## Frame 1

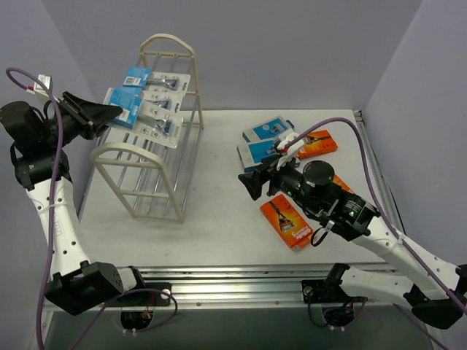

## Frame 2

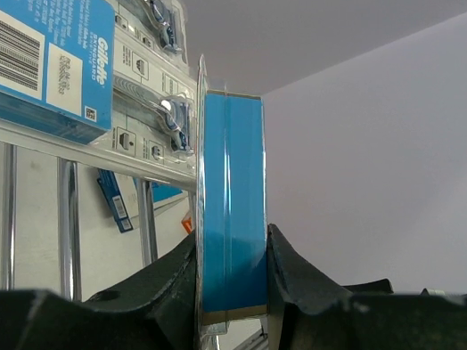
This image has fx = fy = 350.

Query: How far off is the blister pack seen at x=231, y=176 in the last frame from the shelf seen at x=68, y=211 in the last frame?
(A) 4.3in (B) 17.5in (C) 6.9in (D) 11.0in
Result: (A) 4.3in
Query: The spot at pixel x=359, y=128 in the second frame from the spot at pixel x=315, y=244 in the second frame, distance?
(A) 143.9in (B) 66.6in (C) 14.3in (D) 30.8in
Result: (C) 14.3in
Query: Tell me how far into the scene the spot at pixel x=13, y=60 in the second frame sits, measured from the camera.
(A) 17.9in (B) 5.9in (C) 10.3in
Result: (B) 5.9in
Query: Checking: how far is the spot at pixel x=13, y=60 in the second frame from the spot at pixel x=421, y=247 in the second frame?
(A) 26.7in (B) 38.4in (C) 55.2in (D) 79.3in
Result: (B) 38.4in
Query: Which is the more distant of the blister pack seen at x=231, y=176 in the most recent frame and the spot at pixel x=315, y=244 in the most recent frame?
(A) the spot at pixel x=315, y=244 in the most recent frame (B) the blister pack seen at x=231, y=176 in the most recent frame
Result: (A) the spot at pixel x=315, y=244 in the most recent frame
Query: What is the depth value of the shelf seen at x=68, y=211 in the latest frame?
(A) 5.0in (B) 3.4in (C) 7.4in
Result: (C) 7.4in
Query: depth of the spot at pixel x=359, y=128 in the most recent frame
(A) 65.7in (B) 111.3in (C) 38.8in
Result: (C) 38.8in
